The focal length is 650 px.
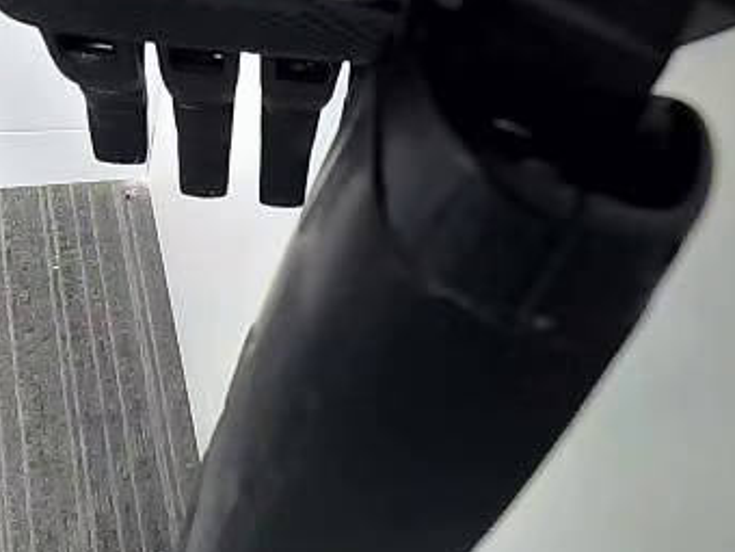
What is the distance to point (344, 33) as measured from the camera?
63 mm

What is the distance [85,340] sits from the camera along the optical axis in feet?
2.067

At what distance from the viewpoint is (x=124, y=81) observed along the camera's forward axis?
12.5 cm

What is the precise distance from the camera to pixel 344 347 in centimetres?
6.2

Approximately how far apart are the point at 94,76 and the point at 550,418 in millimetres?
104

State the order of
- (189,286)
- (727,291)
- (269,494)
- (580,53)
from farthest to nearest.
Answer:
(189,286), (727,291), (269,494), (580,53)

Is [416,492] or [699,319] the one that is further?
[699,319]

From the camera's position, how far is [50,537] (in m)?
0.570

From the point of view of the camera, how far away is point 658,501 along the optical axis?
0.139 meters

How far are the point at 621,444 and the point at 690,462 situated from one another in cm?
1.7

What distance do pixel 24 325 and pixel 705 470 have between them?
0.623 metres

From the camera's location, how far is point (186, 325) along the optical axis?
62.3cm

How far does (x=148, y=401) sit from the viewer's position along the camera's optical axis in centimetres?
63.4

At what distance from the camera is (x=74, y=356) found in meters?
0.623

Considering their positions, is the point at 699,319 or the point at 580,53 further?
the point at 699,319

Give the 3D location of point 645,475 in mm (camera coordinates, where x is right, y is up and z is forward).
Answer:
(55, -39, 141)

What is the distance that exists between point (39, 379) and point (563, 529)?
0.560 metres

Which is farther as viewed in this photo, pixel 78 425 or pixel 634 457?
pixel 78 425

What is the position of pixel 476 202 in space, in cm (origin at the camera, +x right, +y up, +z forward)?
(0.8, 0.6, 5.1)

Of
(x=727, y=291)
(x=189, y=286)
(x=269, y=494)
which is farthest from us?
(x=189, y=286)

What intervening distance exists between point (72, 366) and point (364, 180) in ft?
2.085

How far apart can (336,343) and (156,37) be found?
44mm

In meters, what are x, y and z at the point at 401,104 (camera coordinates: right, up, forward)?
(0.003, 0.014, 0.053)
